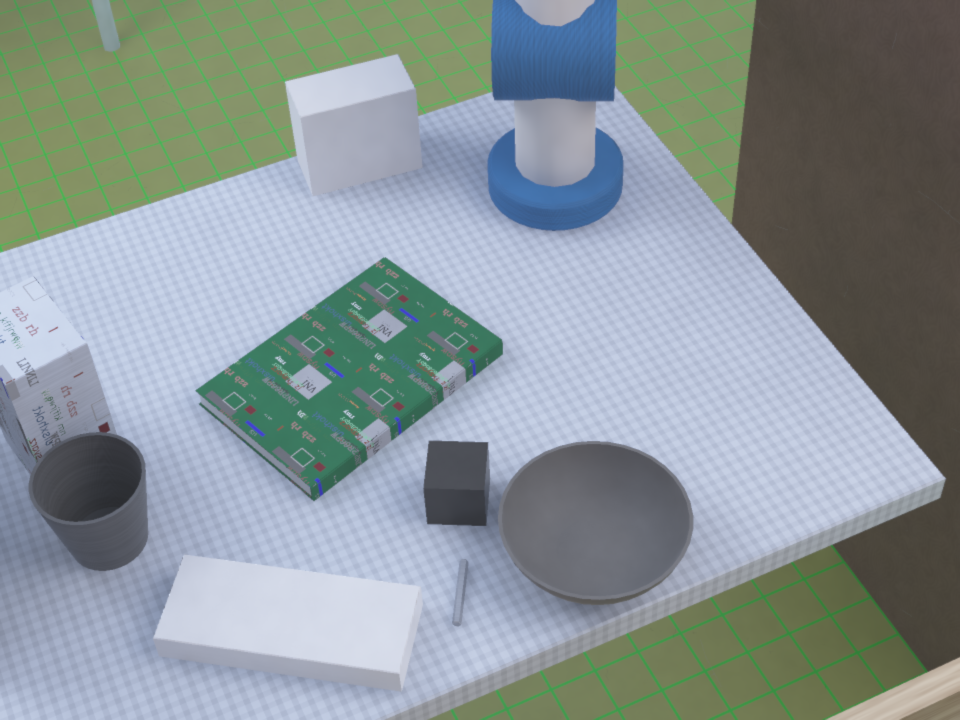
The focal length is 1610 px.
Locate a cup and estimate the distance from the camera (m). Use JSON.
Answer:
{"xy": [93, 492], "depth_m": 1.295}

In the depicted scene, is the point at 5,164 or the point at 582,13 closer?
the point at 582,13

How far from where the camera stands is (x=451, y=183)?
5.116 ft

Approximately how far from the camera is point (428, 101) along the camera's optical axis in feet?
8.719

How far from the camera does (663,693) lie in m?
1.911

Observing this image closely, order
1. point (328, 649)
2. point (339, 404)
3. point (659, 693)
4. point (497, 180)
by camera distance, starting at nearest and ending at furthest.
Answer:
point (328, 649)
point (339, 404)
point (497, 180)
point (659, 693)

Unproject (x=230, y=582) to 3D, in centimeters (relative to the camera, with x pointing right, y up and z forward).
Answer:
(-19.1, -17.0, 122.8)

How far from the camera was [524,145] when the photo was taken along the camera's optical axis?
4.855 feet

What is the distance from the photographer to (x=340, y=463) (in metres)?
1.311

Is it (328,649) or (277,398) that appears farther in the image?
(277,398)

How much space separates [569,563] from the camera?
125.6 centimetres

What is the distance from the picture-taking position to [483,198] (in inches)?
60.77

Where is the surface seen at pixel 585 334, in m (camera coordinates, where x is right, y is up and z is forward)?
(0.093, 0.023, 1.421)

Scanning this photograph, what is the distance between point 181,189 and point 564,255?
1.196 meters

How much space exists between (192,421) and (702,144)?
1390mm

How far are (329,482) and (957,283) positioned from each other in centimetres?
66.6

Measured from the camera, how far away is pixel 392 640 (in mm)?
1189

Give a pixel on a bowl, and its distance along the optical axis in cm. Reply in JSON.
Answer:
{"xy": [595, 522], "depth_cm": 128.1}

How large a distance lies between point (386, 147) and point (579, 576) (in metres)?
0.502
